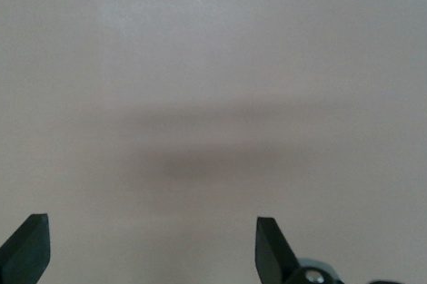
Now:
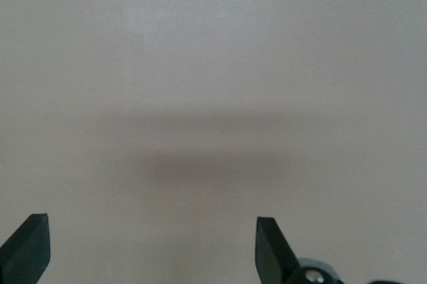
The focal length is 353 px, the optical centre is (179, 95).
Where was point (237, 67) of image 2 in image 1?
[215, 55]
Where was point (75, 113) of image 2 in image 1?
[58, 112]
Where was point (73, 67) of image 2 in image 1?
[51, 65]
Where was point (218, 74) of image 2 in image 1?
[197, 64]
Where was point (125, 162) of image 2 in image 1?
[111, 157]
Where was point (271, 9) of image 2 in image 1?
out of view
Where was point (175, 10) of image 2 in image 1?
[149, 1]
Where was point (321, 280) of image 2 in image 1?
on the gripper
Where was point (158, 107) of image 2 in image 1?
[139, 100]
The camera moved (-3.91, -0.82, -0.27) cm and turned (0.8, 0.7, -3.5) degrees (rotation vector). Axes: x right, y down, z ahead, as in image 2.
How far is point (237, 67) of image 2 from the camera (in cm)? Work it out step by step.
Same point in image 1: (215, 55)
Lens distortion: small
With the camera's turn undone = (215, 55) rotated by (-0.8, -0.7, 3.5) degrees = (213, 62)
Shift in x = 213 - 237 = -24 px
Pixels from centre = 213 - 179 = 34 px
Depth = (focal length * move right - pixels from centre * move ahead) / shift = (353 * (-3.91) - 34 * (-0.27)) / (-24) = (-1380.23 - (-9.18)) / (-24) = -1371.05 / (-24) = 57.1 cm
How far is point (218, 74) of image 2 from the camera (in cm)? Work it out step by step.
Same point in image 1: (197, 64)
Lens distortion: small
With the camera's turn undone = (197, 64) rotated by (-0.8, -0.7, 3.5) degrees = (194, 70)
Shift in x = 194 - 218 = -24 px
Pixels from centre = 194 - 179 = 15 px
Depth = (focal length * move right - pixels from centre * move ahead) / shift = (353 * (-3.91) - 15 * (-0.27)) / (-24) = (-1380.23 - (-4.05)) / (-24) = -1376.18 / (-24) = 57.3 cm
